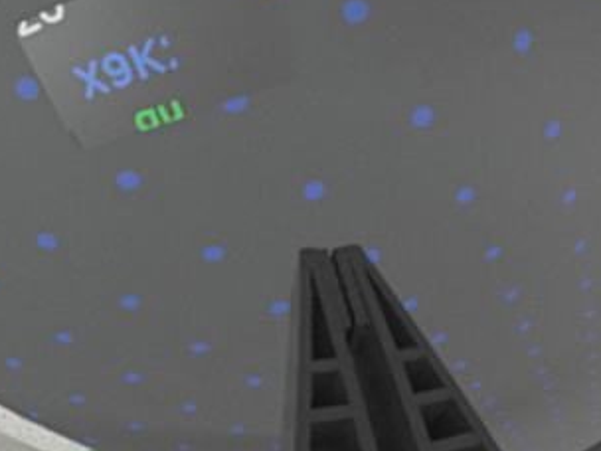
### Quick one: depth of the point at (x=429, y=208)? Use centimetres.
21.9 cm

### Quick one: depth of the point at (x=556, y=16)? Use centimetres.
16.6 cm

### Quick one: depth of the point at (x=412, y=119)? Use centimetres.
18.4 cm

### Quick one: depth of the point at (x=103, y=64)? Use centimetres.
14.3 cm

